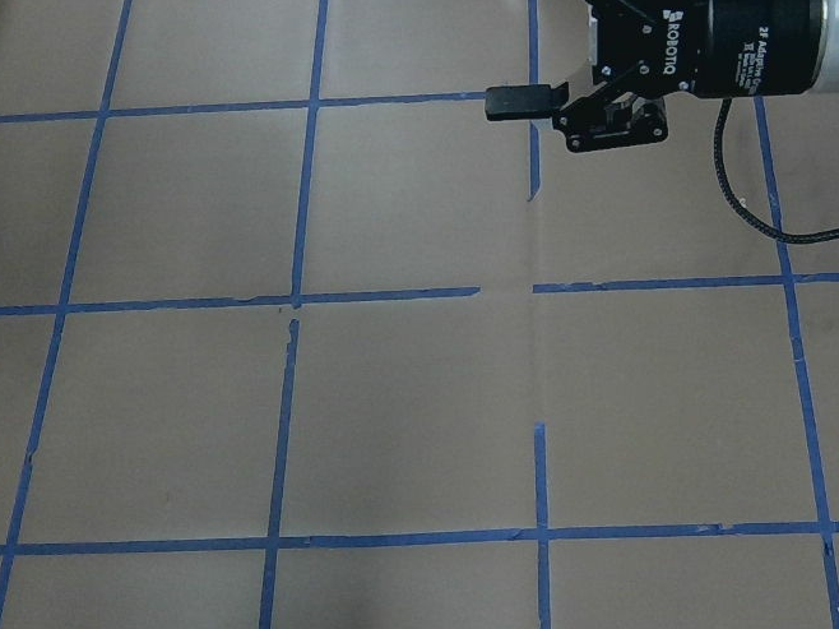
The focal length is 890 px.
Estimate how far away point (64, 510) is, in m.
0.818
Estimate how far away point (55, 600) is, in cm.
78.2
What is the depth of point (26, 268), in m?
0.925
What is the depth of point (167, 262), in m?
0.918
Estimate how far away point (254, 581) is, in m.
0.782
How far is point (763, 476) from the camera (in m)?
0.796
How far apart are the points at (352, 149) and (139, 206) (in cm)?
23.3
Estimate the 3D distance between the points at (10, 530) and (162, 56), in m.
0.543
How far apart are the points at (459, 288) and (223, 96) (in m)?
0.366
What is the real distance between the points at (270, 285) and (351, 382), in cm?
13.8
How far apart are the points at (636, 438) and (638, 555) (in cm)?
10.5
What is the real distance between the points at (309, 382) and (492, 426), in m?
0.185
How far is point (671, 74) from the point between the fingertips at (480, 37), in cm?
10.5
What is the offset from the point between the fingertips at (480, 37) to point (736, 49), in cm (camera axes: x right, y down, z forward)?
12.8, 1.7, -3.9
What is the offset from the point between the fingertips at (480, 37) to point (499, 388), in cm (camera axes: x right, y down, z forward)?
0.3, 22.3, 36.3
